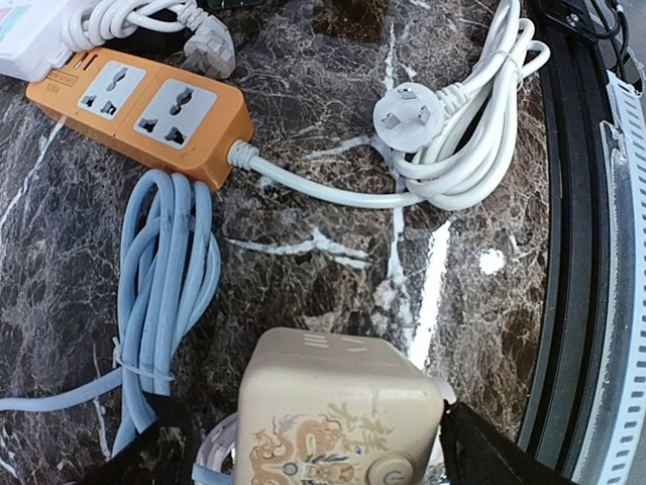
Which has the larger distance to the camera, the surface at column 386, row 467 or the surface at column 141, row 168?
The surface at column 141, row 168, it's more distant.
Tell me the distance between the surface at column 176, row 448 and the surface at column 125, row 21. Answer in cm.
It's about 20.5 cm.
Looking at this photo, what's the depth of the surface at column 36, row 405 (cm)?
The camera is 12.2 cm from the surface at column 36, row 405.
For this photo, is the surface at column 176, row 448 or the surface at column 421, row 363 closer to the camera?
The surface at column 176, row 448 is nearer the lens.
